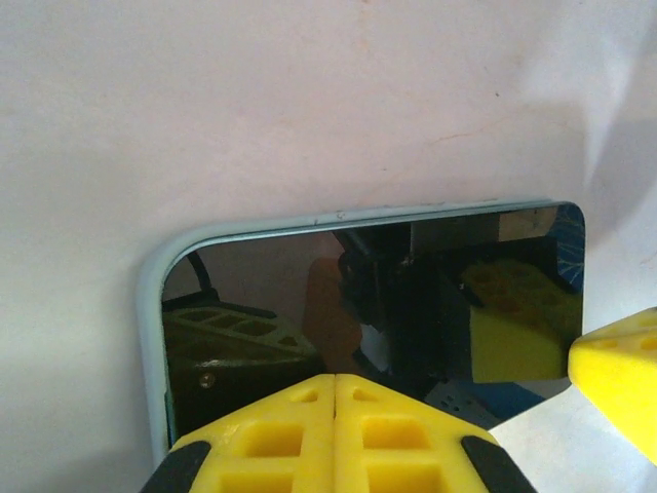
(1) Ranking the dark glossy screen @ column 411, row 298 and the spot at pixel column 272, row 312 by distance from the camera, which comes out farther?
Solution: Looks like the dark glossy screen @ column 411, row 298.
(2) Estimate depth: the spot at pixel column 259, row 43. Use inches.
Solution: Roughly 3.6 in from the viewpoint.
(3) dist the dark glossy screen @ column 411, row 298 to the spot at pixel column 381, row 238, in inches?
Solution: Somewhere around 0.8 in.
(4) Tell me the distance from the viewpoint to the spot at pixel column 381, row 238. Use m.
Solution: The camera is 0.110 m from the spot at pixel column 381, row 238.
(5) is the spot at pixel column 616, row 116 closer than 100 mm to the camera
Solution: no
